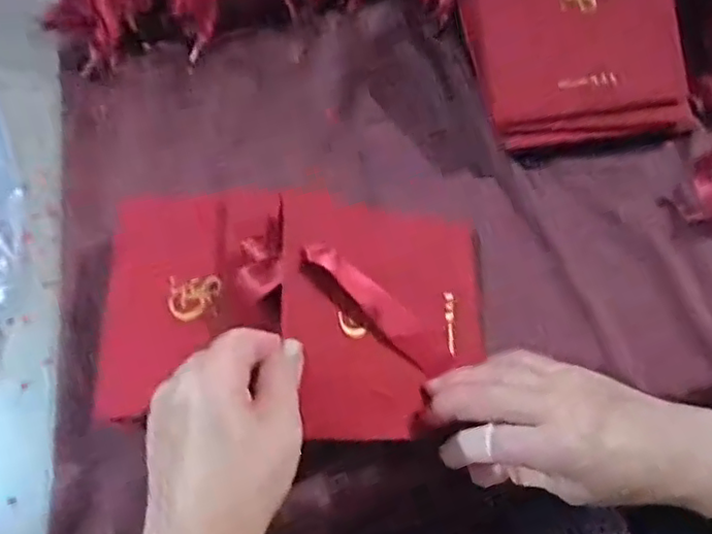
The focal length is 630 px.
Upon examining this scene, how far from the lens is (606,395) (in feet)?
1.152

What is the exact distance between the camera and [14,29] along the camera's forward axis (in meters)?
0.539

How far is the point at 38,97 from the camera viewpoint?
1.697 ft

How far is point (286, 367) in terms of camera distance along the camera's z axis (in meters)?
0.330

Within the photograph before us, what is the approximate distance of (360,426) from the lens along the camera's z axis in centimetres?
37.6

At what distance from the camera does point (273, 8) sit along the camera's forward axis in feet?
1.686

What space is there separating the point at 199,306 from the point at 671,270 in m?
0.312

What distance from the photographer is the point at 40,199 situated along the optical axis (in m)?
0.486

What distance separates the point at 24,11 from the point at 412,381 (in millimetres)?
451

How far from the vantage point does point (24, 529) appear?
41.5 cm

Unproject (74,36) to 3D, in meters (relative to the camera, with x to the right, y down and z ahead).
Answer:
(-0.230, -0.190, 0.527)

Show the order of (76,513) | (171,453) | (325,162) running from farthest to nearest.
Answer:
(325,162), (76,513), (171,453)

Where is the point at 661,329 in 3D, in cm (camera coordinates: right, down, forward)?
(20.2, 4.1, 40.5)

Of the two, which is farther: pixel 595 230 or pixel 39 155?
pixel 39 155

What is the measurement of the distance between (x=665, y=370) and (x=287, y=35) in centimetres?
38.6

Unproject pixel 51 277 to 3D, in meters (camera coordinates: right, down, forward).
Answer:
(-0.214, 0.006, 0.469)

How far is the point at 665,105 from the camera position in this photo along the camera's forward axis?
0.436 m

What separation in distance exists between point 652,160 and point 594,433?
22.9 centimetres

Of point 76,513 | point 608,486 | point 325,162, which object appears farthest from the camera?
point 325,162

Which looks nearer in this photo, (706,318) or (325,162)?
(706,318)

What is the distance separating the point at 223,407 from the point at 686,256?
1.057 feet

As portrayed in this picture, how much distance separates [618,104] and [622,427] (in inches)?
9.24
